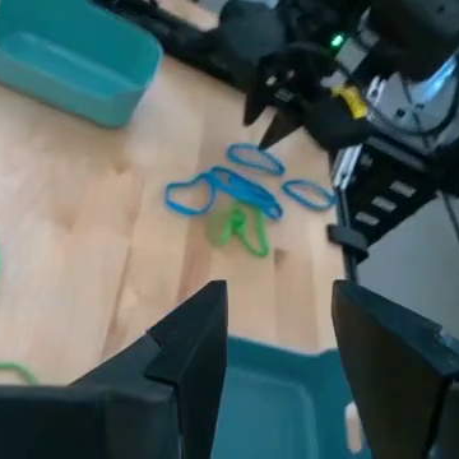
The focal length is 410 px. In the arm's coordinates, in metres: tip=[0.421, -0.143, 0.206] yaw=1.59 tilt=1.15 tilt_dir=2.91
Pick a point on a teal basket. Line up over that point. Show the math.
Teal basket: pixel (64, 50)
Spot straight below the gripper: below the picture
Gap right in the picture ≈ -0.128 m
Gap up in the picture ≈ 0.372 m
Picture right, in the arm's axes = (cos(yaw), sin(yaw)) = (cos(1.59), sin(1.59)) = (-0.019, 1.000)
Picture up, in the arm's axes = (-sin(yaw), cos(yaw)) = (-1.000, -0.019)
Move = gap right × picture right + gap up × picture up = -0.128 × (-0.019, 1.000) + 0.372 × (-1.000, -0.019) = (-0.370, -0.135) m
Target = tip + move = (0.421, -0.143) + (-0.370, -0.135) = (0.051, -0.278) m
Distance to move = √((-0.370)² + (-0.135)²) = 0.394 m
Already lined up (within 0.02 m)? 0.394 ≥ 0.02, so no
